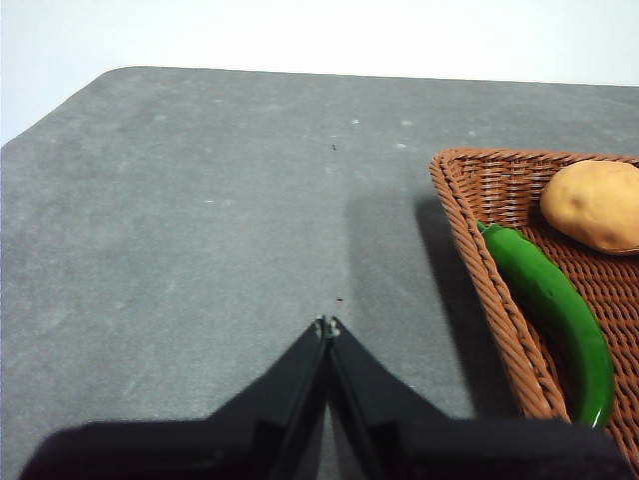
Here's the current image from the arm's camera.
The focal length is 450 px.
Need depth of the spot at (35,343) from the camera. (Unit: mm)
264 millimetres, roughly.
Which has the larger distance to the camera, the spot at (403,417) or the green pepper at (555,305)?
The green pepper at (555,305) is more distant.
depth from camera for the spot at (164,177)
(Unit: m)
0.429 metres from the camera.
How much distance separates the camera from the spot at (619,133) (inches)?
Its depth is about 22.6 inches.
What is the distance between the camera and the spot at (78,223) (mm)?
Looks like 362 millimetres.
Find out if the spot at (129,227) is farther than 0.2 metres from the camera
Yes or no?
yes
